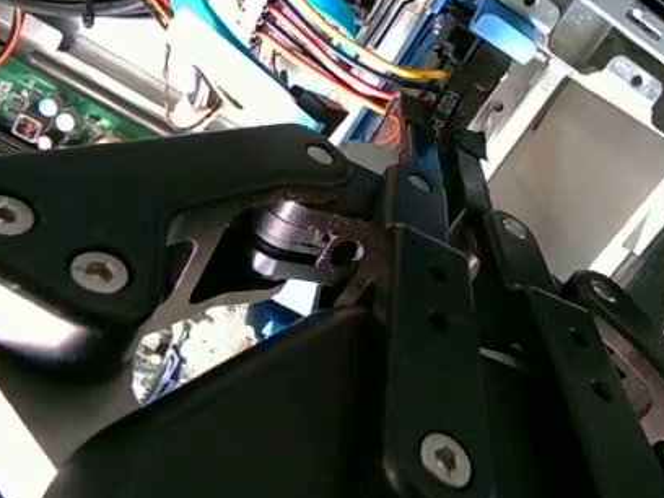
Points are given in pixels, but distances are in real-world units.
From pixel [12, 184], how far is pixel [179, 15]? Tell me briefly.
The distance is about 5.9 centimeters.
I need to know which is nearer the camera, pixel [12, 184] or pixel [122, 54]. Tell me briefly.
Should be pixel [12, 184].
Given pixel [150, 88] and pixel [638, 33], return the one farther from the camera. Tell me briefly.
The farther one is pixel [150, 88].
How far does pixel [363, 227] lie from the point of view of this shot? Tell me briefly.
I'd estimate 10.9 centimeters.
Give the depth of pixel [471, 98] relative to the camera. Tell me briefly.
It's roughly 16.7 centimeters from the lens.
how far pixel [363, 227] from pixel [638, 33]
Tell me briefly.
It's about 9.0 centimeters.
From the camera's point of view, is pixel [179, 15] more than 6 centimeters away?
yes
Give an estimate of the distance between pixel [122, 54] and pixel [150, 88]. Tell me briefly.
I get 2.0 centimeters.
